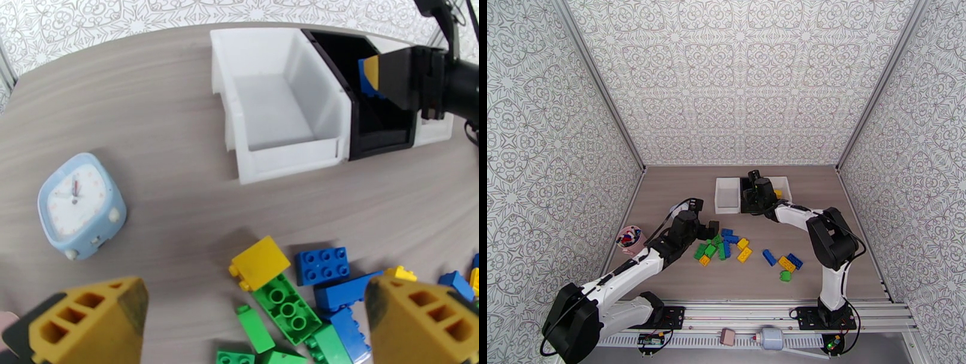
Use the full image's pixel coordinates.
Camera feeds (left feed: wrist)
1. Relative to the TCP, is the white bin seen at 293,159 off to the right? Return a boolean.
True
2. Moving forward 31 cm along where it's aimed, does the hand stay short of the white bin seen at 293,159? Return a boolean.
False
